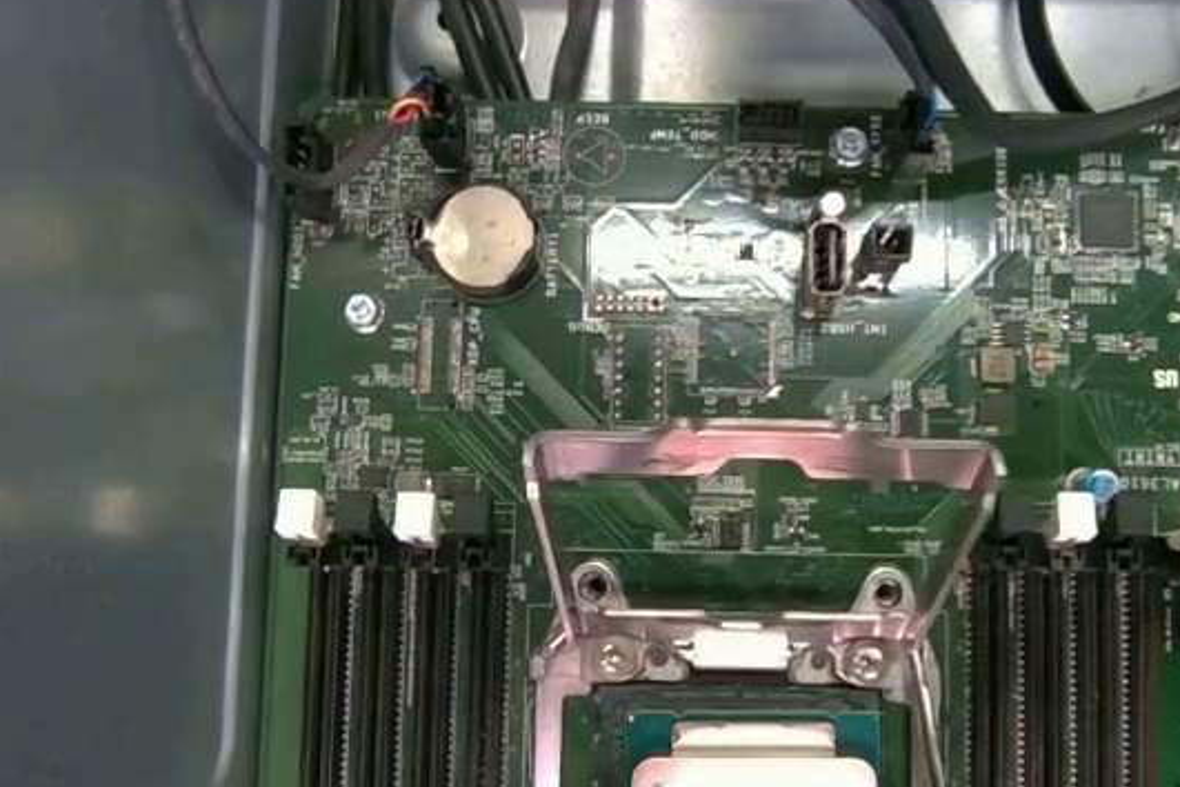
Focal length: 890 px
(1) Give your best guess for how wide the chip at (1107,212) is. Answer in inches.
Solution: Just about 0.5 in.
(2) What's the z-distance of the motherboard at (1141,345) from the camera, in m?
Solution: Maybe 0.173 m.
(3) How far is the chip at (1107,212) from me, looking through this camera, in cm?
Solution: Roughly 17.4 cm.
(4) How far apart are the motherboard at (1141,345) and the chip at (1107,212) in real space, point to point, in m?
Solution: Straight line: 0.027 m.
